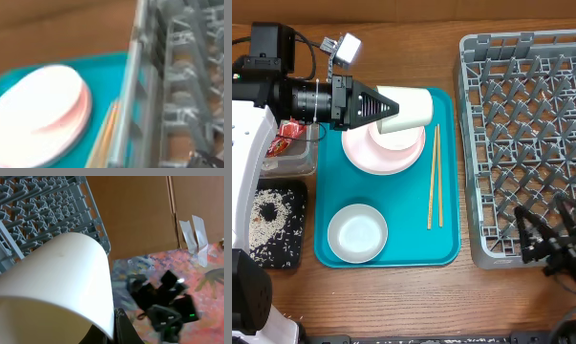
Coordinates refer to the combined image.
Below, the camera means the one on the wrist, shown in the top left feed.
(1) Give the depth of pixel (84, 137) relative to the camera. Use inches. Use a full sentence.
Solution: Looking through the camera, pixel (84, 137) is about 18.1 inches away.
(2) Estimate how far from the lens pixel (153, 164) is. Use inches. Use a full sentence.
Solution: Pixel (153, 164) appears at a camera distance of 14.7 inches.
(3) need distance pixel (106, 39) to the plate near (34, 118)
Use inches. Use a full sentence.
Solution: The vector from pixel (106, 39) to the plate near (34, 118) has a length of 8.3 inches.
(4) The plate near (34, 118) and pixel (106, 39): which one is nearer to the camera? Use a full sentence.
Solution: For the plate near (34, 118) versus pixel (106, 39), closer to the camera is the plate near (34, 118).
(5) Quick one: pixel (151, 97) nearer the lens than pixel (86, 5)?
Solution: yes
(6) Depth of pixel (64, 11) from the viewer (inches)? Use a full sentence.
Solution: The z-distance from the camera to pixel (64, 11) is 29.7 inches.
